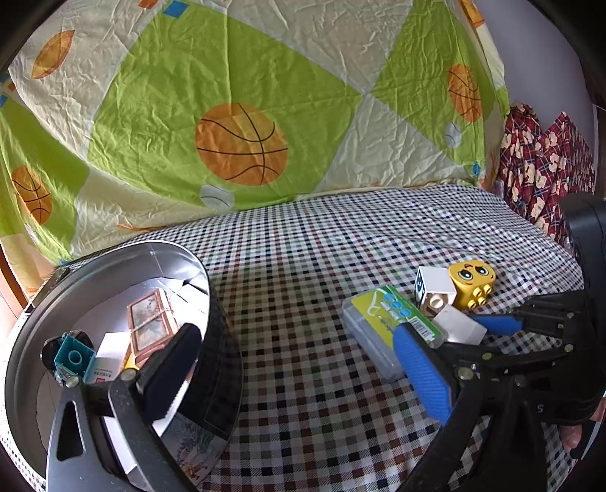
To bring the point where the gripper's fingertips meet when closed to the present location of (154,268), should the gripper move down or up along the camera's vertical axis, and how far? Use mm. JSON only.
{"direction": "up", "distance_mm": 23}

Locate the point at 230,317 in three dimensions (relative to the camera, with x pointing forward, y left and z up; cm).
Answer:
(21.5, 6.4, -5.7)

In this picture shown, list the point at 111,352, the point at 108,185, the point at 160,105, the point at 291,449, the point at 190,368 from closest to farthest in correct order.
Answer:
the point at 190,368 < the point at 291,449 < the point at 111,352 < the point at 160,105 < the point at 108,185

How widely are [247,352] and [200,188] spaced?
0.32 metres

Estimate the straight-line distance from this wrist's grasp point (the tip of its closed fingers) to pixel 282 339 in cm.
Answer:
6.8

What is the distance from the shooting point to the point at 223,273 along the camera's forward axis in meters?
0.28

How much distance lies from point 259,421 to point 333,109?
0.45m

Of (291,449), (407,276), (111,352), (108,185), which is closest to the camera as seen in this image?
(291,449)

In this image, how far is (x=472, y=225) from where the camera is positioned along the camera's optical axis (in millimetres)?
319

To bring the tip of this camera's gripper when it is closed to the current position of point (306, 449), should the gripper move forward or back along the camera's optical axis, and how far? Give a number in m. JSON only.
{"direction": "back", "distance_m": 0.021}

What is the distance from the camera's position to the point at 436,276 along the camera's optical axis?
0.19 meters

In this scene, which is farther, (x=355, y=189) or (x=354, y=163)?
(x=355, y=189)

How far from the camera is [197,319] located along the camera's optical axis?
20.4 cm

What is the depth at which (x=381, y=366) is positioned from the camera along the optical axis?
0.14 metres

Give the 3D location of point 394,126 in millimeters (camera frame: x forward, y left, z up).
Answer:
(383, -200, 268)

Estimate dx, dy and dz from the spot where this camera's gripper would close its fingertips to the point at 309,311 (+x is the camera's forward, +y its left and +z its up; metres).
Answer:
(0.083, -0.013, -0.014)

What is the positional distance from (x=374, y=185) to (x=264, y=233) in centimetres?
26.8

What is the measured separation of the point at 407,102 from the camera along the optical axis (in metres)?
0.36

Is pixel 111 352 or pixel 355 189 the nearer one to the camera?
pixel 111 352

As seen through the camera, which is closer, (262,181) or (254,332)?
(254,332)

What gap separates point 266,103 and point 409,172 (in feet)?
1.09

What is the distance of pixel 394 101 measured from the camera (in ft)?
1.16

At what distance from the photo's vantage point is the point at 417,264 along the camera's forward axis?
0.829 feet

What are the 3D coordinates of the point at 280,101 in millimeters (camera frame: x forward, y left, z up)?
(322, 26, 263)

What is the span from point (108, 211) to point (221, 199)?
25.1 cm

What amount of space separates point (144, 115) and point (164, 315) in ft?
1.13

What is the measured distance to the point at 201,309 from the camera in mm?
213
